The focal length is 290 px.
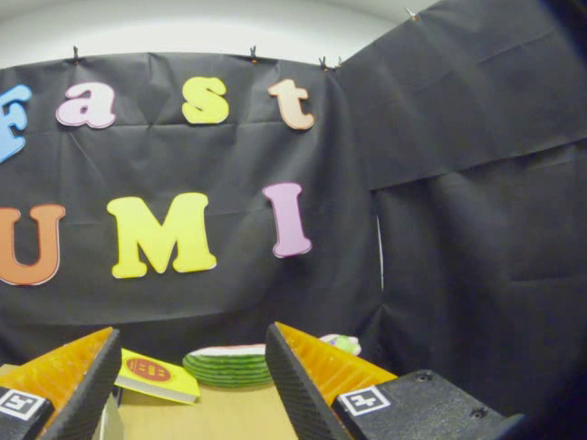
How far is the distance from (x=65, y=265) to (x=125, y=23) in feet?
4.387

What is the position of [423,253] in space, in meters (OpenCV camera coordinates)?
(0.522, 0.143, 1.046)

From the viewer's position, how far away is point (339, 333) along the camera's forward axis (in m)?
1.103

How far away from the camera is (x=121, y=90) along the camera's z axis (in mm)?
860

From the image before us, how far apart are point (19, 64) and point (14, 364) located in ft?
4.891

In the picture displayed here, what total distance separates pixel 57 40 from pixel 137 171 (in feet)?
3.140

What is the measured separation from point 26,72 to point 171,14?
32.50 inches

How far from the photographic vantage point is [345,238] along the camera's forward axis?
1.169 metres

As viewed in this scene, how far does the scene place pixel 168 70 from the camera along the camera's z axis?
95.3 centimetres

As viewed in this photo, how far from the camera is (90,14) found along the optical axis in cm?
85.7

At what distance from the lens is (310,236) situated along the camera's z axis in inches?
43.76

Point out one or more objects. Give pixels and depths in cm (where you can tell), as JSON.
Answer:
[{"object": "yellow flat pack", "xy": [158, 378], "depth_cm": 58.2}, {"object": "small square marker tag", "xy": [18, 405]}]

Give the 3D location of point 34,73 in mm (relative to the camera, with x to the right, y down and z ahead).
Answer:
(-979, -720, 683)

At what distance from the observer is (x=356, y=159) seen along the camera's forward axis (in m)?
1.248

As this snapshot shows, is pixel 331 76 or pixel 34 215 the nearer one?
pixel 34 215

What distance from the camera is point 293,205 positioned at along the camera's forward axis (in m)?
1.089

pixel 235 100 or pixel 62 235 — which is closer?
pixel 62 235
